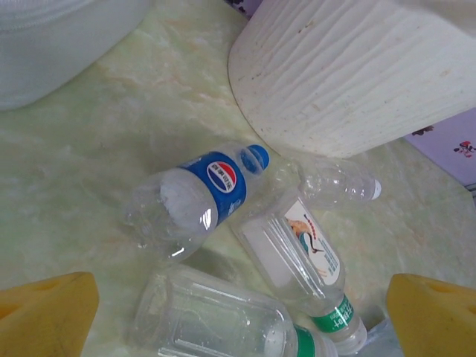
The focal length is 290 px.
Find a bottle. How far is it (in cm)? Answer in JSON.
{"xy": [181, 204], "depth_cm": 19.1}
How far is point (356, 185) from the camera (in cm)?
33.6
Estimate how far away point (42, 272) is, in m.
0.185
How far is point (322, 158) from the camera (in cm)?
31.7
